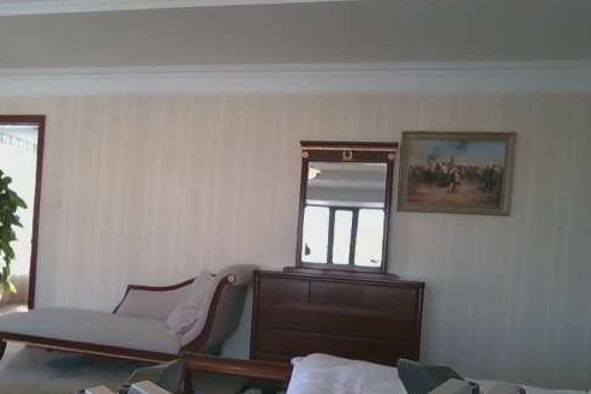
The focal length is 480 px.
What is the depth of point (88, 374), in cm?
353.0
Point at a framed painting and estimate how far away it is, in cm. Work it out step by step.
Location: (451, 171)
Endpoints: (400, 169), (512, 174)
Apparent span = √((512 − 400)² + (174 − 169)²) = 112 px
Physical span ≈ 79.7 cm
Distance from the camera = focal length × physical span ÷ apparent span = 480 × 79.7 ÷ 112 = 341.6 cm
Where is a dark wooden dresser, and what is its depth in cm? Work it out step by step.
Location: (352, 315)
Endpoints: (253, 313), (420, 319)
Apparent span = √((420 − 253)² + (319 − 313)²) = 167 px
Physical span ≈ 113.4 cm
Distance from the camera = focal length × physical span ÷ apparent span = 480 × 113.4 ÷ 167 = 325.9 cm
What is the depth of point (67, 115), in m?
4.16
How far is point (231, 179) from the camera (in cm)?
388.0
